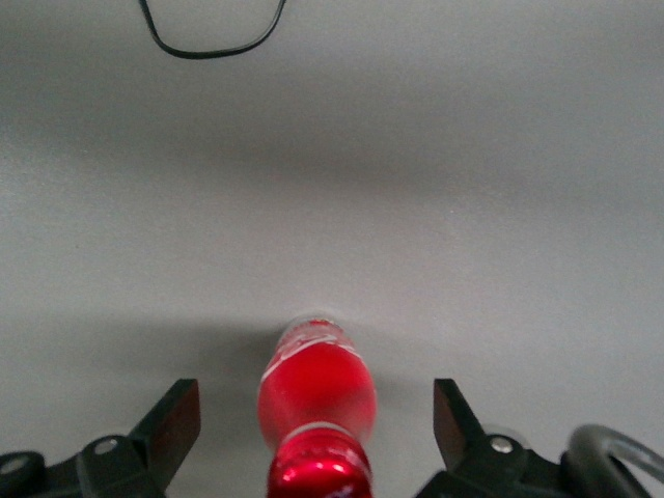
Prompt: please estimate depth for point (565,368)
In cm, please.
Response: about 29.5 cm

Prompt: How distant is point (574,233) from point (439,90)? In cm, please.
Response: about 14.9 cm

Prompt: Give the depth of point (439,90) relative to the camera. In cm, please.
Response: about 29.7 cm

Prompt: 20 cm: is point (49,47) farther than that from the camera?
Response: yes

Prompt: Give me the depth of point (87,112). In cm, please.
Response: about 27.2 cm

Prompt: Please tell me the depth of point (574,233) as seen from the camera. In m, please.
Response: about 0.301 m

